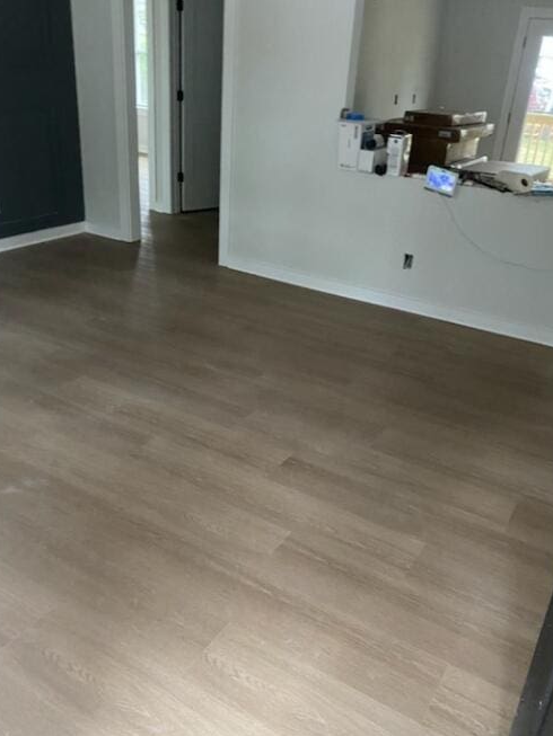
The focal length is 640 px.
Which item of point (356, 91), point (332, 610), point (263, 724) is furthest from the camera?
point (356, 91)

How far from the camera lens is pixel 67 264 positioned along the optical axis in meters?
4.81

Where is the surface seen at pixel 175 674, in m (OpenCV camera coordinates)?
(-0.26, 0.80, 1.68)

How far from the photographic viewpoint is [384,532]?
7.42ft

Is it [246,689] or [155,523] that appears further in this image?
[155,523]

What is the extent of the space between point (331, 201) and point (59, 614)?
3.30 meters

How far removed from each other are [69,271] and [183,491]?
2805mm

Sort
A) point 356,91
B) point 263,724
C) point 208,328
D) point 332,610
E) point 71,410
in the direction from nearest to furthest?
point 263,724
point 332,610
point 71,410
point 208,328
point 356,91

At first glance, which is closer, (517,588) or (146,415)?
(517,588)

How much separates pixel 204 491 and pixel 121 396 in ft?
2.82

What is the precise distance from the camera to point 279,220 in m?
4.65

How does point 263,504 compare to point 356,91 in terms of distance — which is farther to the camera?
point 356,91

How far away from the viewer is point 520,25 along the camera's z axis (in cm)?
626

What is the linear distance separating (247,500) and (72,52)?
166 inches

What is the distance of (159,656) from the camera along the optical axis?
1726 mm

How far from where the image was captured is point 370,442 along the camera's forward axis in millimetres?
2816

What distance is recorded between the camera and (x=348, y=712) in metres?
1.61

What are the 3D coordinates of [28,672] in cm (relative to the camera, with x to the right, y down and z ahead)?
(-64, 78, 166)

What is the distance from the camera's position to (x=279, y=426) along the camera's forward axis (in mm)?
2880

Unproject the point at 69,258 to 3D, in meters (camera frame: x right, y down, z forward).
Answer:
(-1.57, -0.83, 4.94)

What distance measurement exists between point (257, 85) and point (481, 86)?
3331mm

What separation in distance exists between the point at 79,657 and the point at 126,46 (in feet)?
14.5

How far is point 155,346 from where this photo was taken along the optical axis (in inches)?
141
